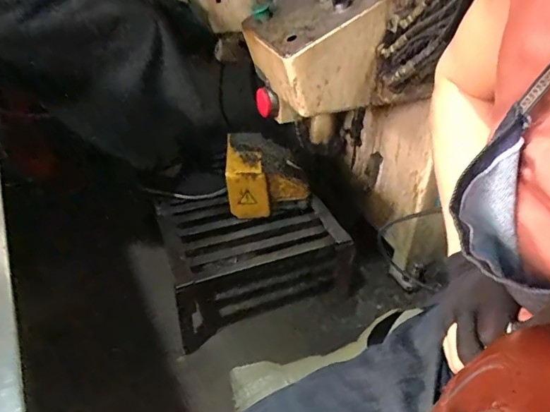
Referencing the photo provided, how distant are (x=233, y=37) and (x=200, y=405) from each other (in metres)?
1.027

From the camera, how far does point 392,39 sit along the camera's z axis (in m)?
0.815

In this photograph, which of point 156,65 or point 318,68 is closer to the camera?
point 318,68

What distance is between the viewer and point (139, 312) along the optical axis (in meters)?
1.187

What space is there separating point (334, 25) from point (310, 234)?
55.9 centimetres

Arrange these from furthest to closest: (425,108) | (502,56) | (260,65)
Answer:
(425,108), (260,65), (502,56)

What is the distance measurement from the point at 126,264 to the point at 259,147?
45.7 cm

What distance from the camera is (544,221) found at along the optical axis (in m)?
0.267

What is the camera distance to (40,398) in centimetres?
107.3

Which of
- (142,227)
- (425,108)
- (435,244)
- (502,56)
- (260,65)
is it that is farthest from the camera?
(435,244)

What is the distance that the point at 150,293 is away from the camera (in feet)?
3.927

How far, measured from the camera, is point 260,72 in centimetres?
97.9

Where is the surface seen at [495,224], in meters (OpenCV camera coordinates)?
(0.148, 0.013, 0.291)

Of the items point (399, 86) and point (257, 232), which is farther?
point (257, 232)

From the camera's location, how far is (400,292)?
1376 mm

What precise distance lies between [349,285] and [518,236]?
110.3 centimetres

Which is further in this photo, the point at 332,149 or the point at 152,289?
the point at 332,149

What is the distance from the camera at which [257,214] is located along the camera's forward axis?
3.955 feet

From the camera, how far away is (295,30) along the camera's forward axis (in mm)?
835

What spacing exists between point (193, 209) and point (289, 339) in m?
0.466

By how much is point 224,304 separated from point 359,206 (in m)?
0.511

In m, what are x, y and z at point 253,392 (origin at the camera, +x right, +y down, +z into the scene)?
(-0.027, 0.237, 0.571)

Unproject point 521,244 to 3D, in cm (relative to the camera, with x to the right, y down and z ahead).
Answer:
(16.2, 2.5, 28.5)
